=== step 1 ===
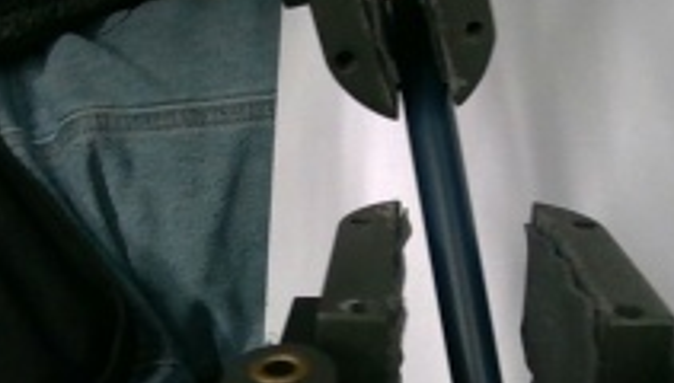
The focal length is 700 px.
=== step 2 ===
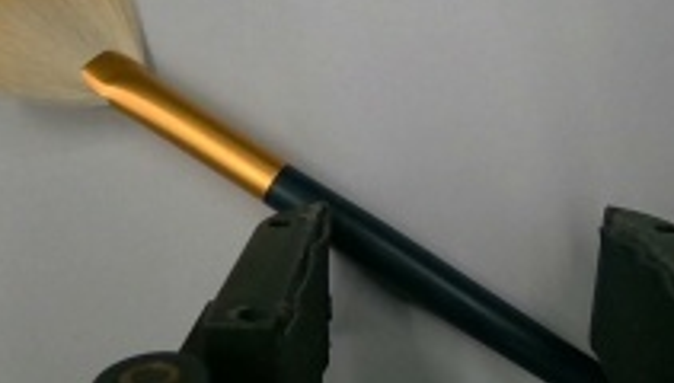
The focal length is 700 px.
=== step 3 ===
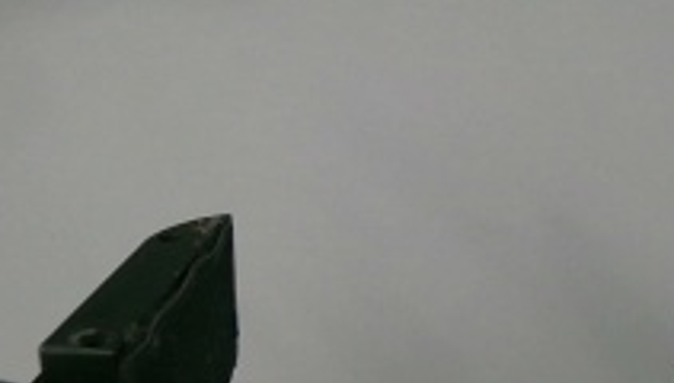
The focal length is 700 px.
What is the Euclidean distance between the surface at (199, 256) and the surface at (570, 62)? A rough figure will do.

About 19 cm.

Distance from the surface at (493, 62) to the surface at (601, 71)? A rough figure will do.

About 4 cm.

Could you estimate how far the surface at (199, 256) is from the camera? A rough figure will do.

About 9 cm.

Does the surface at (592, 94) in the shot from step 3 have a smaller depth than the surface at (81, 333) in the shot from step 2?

No.

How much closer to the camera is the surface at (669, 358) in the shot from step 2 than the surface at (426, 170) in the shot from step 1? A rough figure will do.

5 cm.

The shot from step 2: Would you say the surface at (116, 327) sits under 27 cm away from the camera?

Yes.

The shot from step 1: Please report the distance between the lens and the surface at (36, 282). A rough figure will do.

About 27 cm.

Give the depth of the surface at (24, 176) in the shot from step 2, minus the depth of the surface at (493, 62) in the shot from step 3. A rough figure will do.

-13 cm.

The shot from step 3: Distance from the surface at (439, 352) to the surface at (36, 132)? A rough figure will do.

About 18 cm.

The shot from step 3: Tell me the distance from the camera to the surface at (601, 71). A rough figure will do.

About 24 cm.

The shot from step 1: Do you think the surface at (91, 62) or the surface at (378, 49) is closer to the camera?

The surface at (378, 49).

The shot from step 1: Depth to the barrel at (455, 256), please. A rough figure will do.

About 11 cm.

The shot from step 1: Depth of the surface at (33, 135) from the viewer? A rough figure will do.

About 31 cm.

